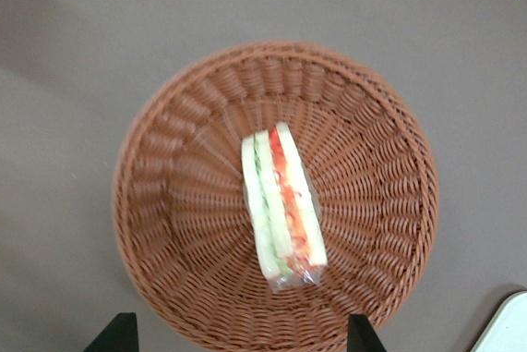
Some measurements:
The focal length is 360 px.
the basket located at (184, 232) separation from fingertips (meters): 0.217
